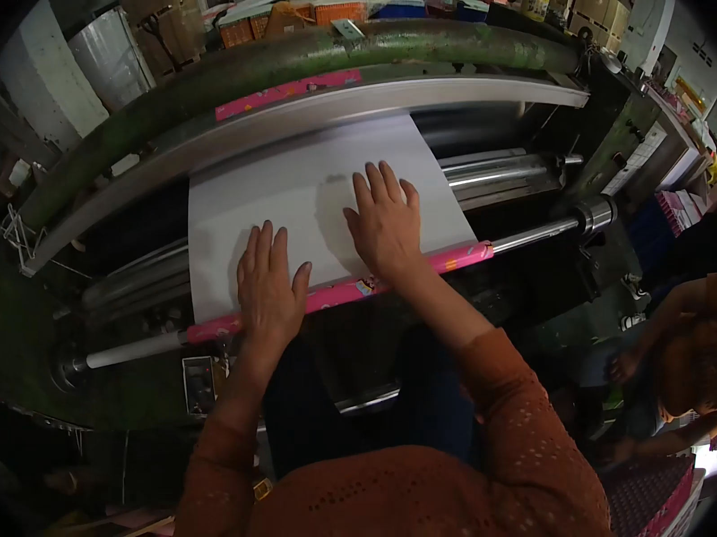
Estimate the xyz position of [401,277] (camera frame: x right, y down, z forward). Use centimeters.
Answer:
(4.9, 1.1, 31.2)

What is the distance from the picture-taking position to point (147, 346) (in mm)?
324

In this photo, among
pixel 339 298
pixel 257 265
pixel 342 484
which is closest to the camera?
pixel 342 484

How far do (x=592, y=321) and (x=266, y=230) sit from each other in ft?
5.175

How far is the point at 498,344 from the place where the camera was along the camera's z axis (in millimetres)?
293

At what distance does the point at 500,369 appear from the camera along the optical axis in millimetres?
268

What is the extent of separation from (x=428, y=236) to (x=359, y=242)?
131 mm

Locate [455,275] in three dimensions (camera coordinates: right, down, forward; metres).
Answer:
(0.300, 0.020, 0.813)

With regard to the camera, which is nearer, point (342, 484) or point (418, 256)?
point (342, 484)

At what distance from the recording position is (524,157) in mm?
471

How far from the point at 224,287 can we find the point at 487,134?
62.0cm

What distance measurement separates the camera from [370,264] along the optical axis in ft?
1.108

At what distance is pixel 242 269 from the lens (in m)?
0.334

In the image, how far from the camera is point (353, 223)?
343 mm

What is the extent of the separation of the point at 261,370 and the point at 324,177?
0.318 m

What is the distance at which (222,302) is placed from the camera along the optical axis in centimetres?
38.4

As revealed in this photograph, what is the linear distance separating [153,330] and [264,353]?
0.678 metres

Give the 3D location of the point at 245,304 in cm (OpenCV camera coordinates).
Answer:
(-14.0, 4.4, 31.8)

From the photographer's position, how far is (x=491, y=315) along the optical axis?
2.774 ft

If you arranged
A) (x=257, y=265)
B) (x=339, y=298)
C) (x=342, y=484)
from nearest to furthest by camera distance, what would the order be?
(x=342, y=484) < (x=257, y=265) < (x=339, y=298)

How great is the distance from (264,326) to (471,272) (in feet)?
2.222
